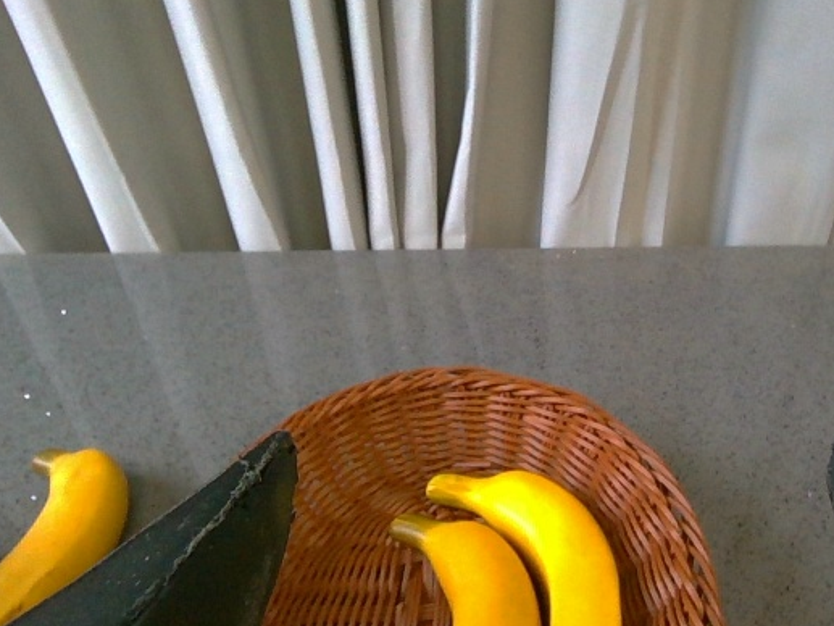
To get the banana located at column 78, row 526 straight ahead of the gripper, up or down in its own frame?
down
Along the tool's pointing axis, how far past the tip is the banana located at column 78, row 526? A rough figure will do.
approx. 16 cm
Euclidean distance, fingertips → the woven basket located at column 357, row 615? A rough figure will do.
approx. 26 cm
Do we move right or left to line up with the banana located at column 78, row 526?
left
